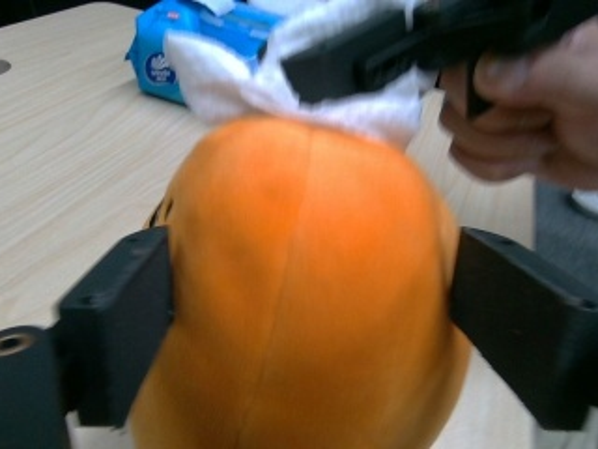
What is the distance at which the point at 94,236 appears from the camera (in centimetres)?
24.3

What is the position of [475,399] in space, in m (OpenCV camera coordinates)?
(0.085, 0.084, 0.199)

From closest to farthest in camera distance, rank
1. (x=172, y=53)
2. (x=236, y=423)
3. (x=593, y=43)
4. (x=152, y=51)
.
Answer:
(x=236, y=423)
(x=172, y=53)
(x=593, y=43)
(x=152, y=51)

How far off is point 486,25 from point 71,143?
0.300 meters

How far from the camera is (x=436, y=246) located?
0.313 feet

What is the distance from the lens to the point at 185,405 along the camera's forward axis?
0.294ft

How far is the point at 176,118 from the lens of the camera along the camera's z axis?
35.4 centimetres

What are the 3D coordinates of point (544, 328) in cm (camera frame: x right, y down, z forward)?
(4.2, 1.8, 7.2)

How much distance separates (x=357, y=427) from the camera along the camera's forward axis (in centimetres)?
8.7

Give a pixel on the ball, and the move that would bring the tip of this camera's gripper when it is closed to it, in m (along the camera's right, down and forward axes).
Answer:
(301,281), offset (-0.003, 0.004, -0.029)

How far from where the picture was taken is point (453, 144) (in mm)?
206

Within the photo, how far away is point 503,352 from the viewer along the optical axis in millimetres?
82

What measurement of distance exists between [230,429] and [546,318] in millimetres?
65

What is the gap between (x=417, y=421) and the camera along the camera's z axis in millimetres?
96

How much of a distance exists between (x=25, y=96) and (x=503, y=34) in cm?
38.7

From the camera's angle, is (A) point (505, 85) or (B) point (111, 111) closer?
(A) point (505, 85)

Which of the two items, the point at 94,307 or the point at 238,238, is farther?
the point at 238,238

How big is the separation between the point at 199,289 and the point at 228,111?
2.15 inches
